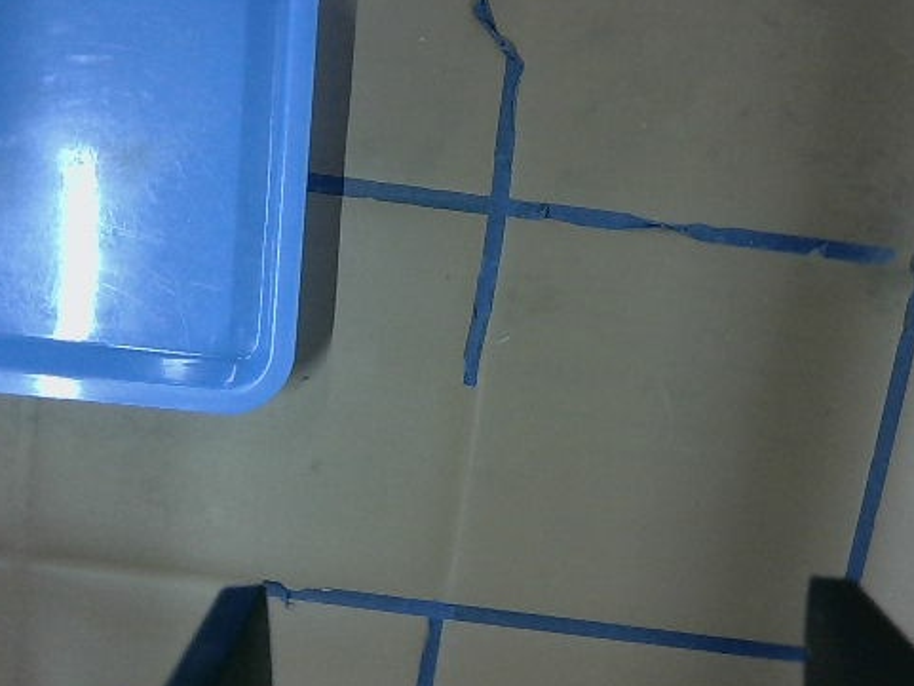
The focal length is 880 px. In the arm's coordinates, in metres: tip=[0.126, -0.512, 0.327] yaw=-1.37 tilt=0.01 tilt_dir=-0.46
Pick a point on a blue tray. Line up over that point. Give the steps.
Blue tray: at (86, 50)
Where the gripper would land: (486, 327)
Gap right in the picture ≈ -0.207 m
Gap up in the picture ≈ 0.154 m
Picture right, in the arm's axes = (cos(yaw), sin(yaw)) = (cos(-1.37), sin(-1.37)) = (0.199, -0.980)
Picture up, in the arm's axes = (-sin(yaw), cos(yaw)) = (0.980, 0.199)
Move = gap right * picture right + gap up * picture up = -0.207 * (0.199, -0.980) + 0.154 * (0.980, 0.199) = (0.110, 0.234) m
Target = tip + move = (0.126, -0.512) + (0.110, 0.234) = (0.236, -0.278) m
Distance to move = sqrt(0.110^2 + 0.234^2) = 0.259 m
Lined up already (within 0.02 m)? 0.259 >= 0.02, so no
